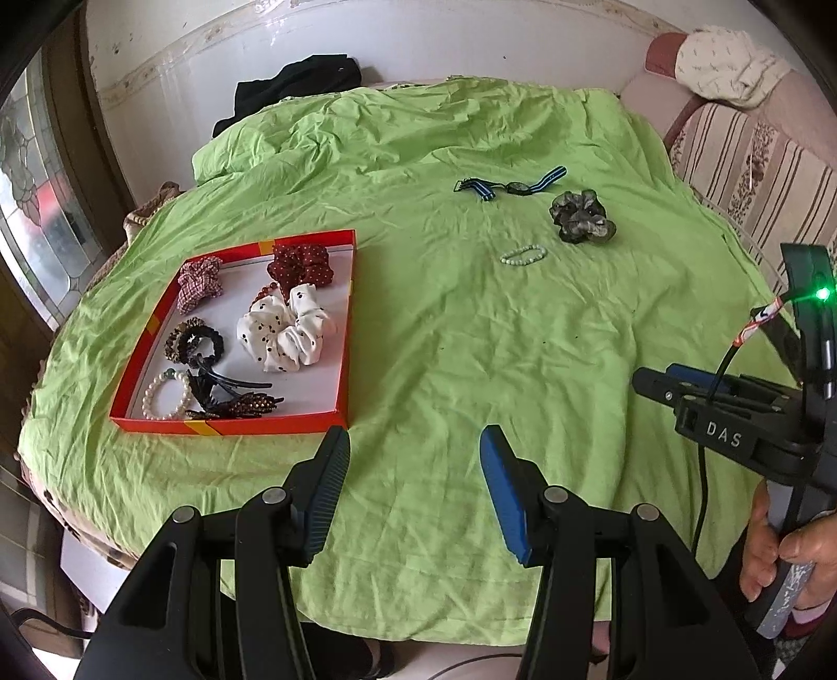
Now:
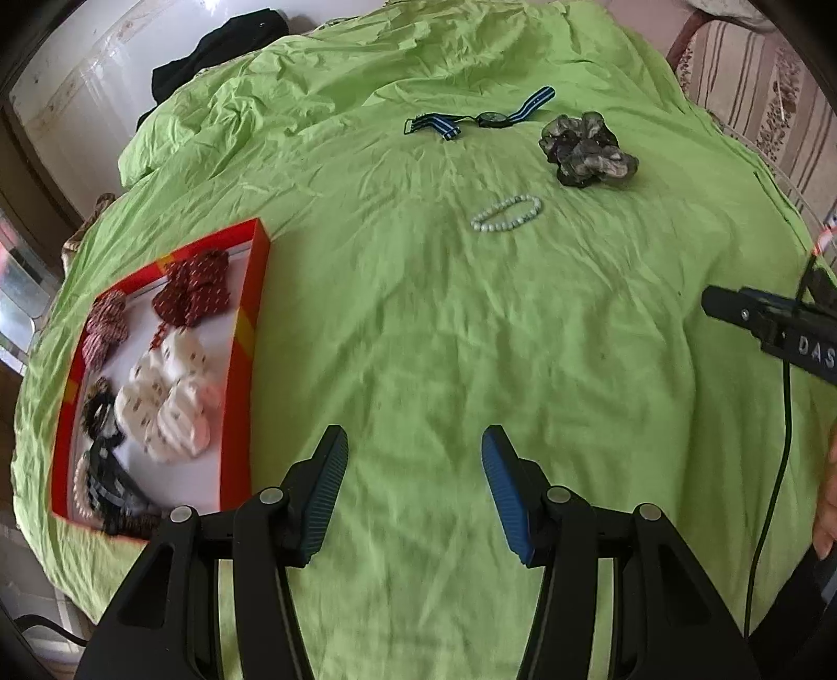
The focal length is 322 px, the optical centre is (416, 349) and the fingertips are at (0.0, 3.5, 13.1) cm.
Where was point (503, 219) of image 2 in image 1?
[520, 258]
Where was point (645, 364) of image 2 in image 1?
[604, 343]
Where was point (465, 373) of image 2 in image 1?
[494, 337]
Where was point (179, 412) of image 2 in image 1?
[304, 333]
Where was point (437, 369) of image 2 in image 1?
[477, 334]
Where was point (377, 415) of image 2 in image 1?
[441, 354]
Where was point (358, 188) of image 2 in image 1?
[423, 226]
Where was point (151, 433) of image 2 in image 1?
[272, 346]
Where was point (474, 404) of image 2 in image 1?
[500, 351]
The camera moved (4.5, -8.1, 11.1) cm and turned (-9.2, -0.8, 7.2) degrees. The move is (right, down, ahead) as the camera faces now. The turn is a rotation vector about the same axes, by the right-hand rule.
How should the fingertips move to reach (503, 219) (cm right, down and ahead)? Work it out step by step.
Same point in image 1: (520, 258)
Lens distortion: small
Without the rotation = (520, 258) rotated by (9.2, 0.8, -7.2) degrees = (515, 185)
Disparity in y = 185 − 219 = -34 px
Pixels from centre = 185 − 349 = -164 px
Depth = (focal length × move down − pixels from centre × move ahead) / disparity = (322 × (-8.1) − (-164) × 11.1) / (-34) = (-2608.2 − (-1820.4)) / (-34) = -787.8 / (-34) = 23.2 cm
Right of the camera ≈ 6.8 cm
Down from the camera ≈ -10.2 cm
Offset = (right, down, depth) − fingertips = (6.8, -10.2, 23.2) − (0.0, 3.5, 13.1) = (6.8, -13.7, 10.1) cm
Between the fingers? no
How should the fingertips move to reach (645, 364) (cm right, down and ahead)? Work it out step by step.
Same point in image 1: (604, 343)
Lens distortion: too large to triangulate
Depth by eye ≈ 15.7 cm
Right of the camera ≈ 13.7 cm
Down from the camera ≈ 0.9 cm
Offset = (right, down, depth) − fingertips = (13.7, 0.9, 15.7) − (0.0, 3.5, 13.1) = (13.7, -2.6, 2.6) cm
Between the fingers? no
